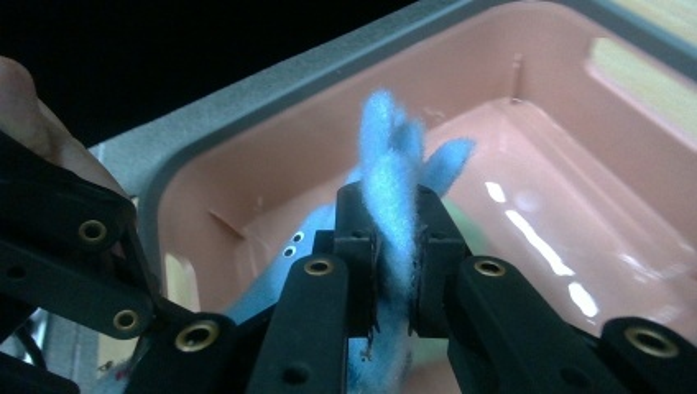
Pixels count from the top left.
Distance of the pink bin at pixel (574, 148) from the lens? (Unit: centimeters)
23.4
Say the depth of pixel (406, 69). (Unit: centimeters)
22.5
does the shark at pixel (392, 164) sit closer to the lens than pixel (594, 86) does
Yes
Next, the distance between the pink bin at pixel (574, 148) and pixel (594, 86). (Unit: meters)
0.045
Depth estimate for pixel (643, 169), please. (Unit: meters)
0.196
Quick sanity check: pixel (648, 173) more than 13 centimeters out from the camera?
Yes
